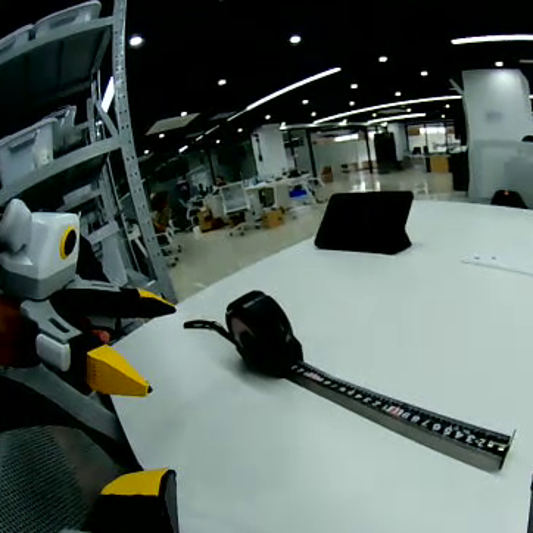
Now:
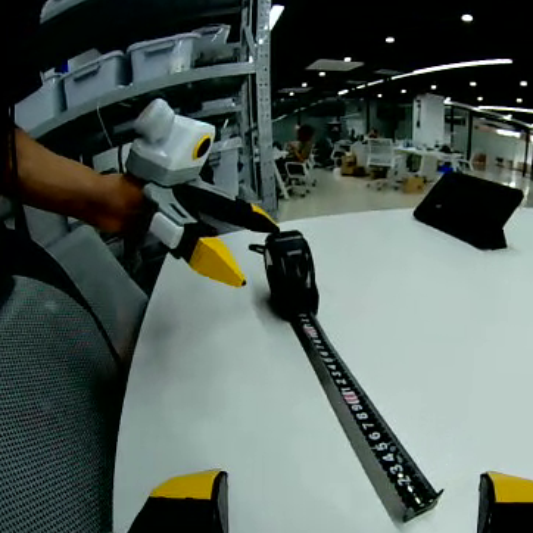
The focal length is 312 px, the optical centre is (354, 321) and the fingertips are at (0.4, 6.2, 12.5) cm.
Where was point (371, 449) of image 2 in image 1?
[442, 438]
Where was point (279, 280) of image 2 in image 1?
[253, 344]
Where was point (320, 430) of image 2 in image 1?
[389, 449]
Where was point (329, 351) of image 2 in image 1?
[343, 385]
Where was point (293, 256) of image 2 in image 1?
[267, 315]
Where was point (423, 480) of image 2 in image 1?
[494, 434]
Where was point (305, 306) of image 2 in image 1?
[292, 358]
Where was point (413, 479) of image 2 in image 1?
[486, 438]
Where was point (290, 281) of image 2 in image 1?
[267, 341]
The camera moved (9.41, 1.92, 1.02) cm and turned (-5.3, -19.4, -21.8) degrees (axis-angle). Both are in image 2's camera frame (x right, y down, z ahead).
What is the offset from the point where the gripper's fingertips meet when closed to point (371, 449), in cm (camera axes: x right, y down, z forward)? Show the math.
Same point in image 1: (442, 438)
Lens distortion: large, but it has little effect on this depth
Without the rotation = (442, 438) rotated by (5.3, 19.4, 21.8) degrees = (510, 468)
Parallax in x = 510 - 371 = 139 px
Pixels from centre = 510 - 354 = 156 px
Depth = (focal length · move right - pixels from centre · move ahead) / parallax = (312 · 9.41 - 156 · 1.02) / 139 = (2935.92 - 159.12) / 139 = 2776.8 / 139 = 20.0 cm
Right of the camera ≈ 1.2 cm
Down from the camera ≈ 8.8 cm
Offset = (right, down, depth) - fingertips = (1.2, 8.8, 20.0) - (0.4, 6.2, 12.5) = (0.8, 2.6, 7.5) cm
Would the fingertips close on that exact spot? no
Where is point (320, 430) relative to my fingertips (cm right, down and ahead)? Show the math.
Same point in image 1: (389, 449)
Lens distortion: small
Without the rotation = (389, 449) rotated by (5.3, 19.4, 21.8) degrees = (449, 449)
Parallax in x = 449 - 320 = 129 px
Pixels from centre = 449 - 354 = 95 px
Depth = (focal length · move right - pixels from centre · move ahead) / parallax = (312 · 9.41 - 95 · 1.02) / 129 = (2935.92 - 96.9) / 129 = 2839.02 / 129 = 22.0 cm
Right of the camera ≈ -2.6 cm
Down from the camera ≈ 8.1 cm
Offset = (right, down, depth) - fingertips = (-2.6, 8.1, 22.0) - (0.4, 6.2, 12.5) = (-3.0, 1.9, 9.5) cm
Would the fingertips close on that exact spot? no
